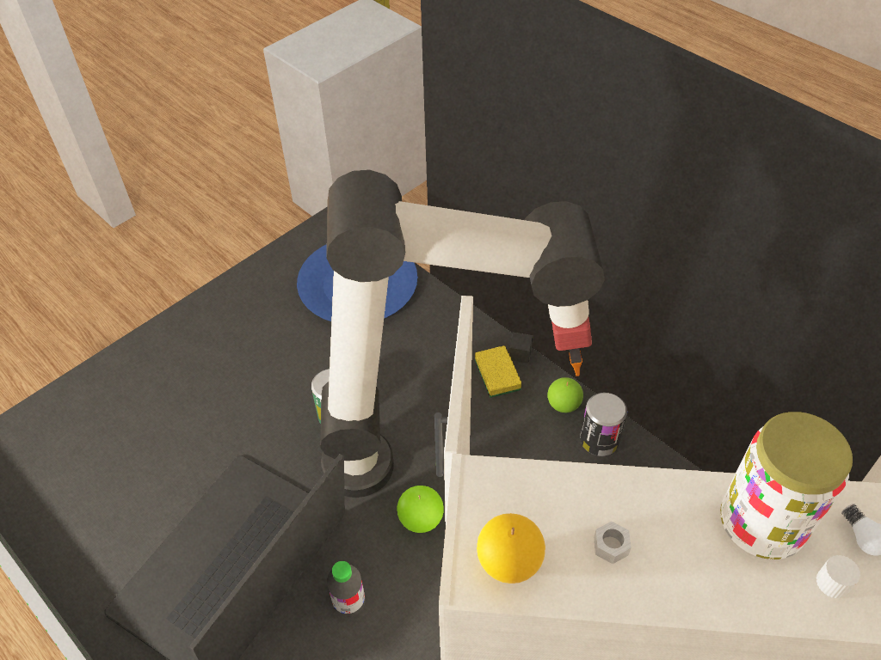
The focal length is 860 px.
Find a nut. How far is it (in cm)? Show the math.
Position in the image: (616, 534)
Endpoints: (609, 522), (614, 562)
Size in the image = sqrt((614 - 609)^2 + (562 - 522)^2) = 40 px
Physical size ≈ 3.9 cm
Depth = focal length * physical size / size in the image = 860 * 3.9 / 40 = 83.8 cm
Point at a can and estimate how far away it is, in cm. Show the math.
Position in the image: (603, 424)
Endpoints: (583, 419), (622, 428)
Size in the image = sqrt((622 - 583)^2 + (428 - 419)^2) = 40 px
Physical size ≈ 7.0 cm
Depth = focal length * physical size / size in the image = 860 * 7.0 / 40 = 150.5 cm
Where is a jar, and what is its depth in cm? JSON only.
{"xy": [785, 485], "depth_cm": 73.6}
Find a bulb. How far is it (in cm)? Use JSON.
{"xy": [864, 530], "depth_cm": 82.2}
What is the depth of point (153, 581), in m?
1.457
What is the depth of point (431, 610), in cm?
143.1
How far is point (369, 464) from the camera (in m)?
1.546
